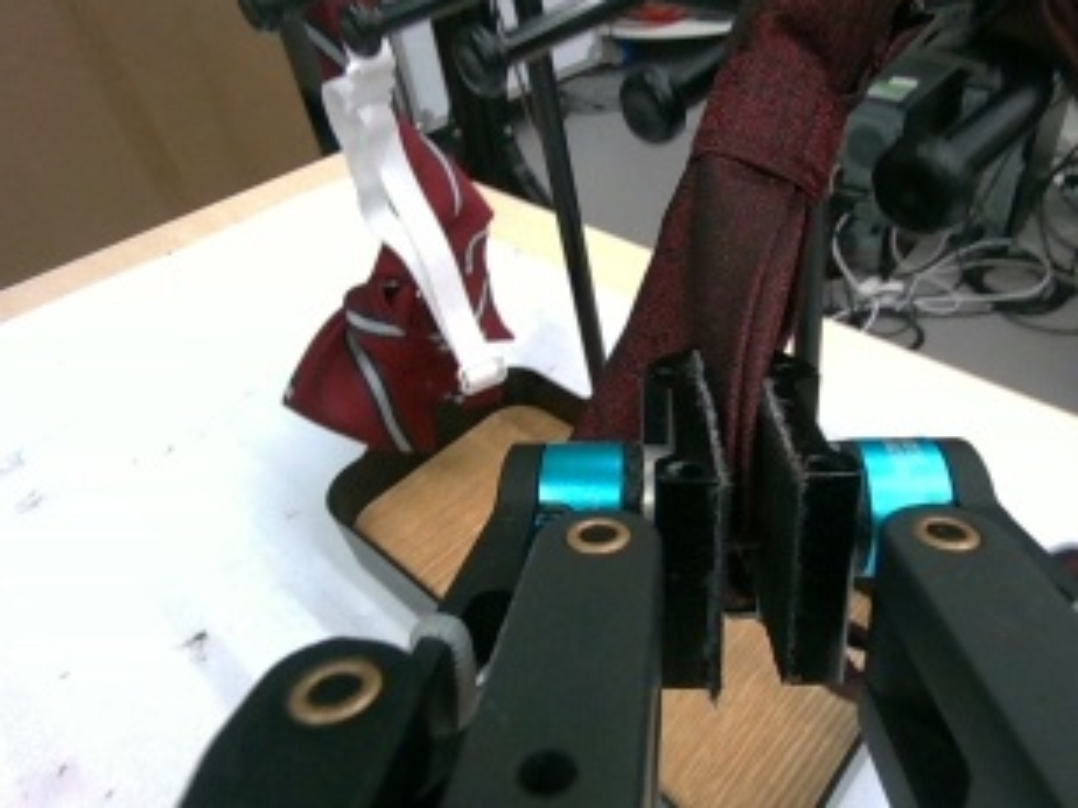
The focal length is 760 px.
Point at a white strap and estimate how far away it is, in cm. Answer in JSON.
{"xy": [404, 225], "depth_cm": 23.6}
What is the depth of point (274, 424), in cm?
35.4
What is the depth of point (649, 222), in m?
1.889
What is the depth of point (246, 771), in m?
0.046
